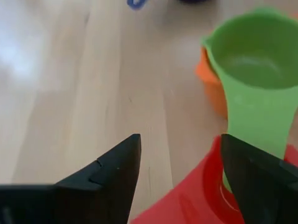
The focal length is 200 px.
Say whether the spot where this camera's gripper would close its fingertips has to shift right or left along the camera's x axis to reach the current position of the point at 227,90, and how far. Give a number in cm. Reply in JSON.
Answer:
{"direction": "right", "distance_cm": 3.2}

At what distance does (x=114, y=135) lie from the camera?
19.0 cm

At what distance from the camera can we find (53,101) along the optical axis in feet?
0.735

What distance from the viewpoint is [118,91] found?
215mm

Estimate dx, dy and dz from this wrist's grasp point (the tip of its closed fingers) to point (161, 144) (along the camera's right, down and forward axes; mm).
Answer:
(-7, 10, 68)

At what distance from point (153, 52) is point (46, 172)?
0.165 metres

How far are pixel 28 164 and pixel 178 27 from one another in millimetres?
220

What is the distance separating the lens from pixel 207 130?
0.575 feet

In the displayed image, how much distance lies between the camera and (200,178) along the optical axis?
0.129m

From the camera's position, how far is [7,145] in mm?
206

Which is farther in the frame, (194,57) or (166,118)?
(194,57)

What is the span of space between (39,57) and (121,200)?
0.254 meters

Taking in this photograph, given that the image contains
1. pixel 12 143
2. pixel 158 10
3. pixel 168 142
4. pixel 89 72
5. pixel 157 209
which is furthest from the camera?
pixel 158 10

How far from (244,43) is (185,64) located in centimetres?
6.4

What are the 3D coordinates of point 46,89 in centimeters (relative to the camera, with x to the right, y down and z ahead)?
(-11.5, -2.6, 23.5)

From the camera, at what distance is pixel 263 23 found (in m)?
0.160

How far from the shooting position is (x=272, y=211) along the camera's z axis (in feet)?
0.202

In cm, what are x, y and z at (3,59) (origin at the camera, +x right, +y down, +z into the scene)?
(-19.0, -6.8, 27.6)

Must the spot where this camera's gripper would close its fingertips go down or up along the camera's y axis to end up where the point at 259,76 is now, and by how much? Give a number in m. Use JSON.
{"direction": "up", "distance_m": 0.050}

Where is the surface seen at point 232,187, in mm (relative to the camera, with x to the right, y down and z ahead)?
(38, 35, 90)

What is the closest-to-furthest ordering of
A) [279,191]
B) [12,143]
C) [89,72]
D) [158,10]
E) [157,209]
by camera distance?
[279,191] → [157,209] → [12,143] → [89,72] → [158,10]

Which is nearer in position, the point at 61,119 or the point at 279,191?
the point at 279,191

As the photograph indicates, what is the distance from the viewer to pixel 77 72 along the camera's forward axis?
24.0 cm

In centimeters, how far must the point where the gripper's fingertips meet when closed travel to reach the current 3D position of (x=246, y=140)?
3.9

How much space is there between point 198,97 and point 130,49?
0.107 m

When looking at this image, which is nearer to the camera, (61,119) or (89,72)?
(61,119)

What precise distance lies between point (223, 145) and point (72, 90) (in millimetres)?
180
